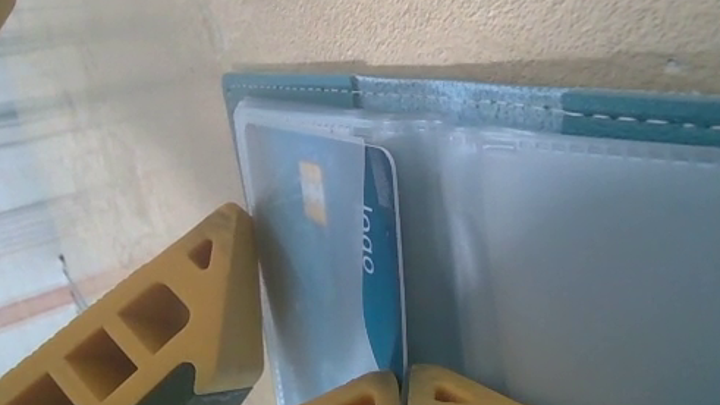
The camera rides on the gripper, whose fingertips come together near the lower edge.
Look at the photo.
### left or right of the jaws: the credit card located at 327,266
Left, that's it.

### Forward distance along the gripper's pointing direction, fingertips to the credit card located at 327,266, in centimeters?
It's 2.7 cm.

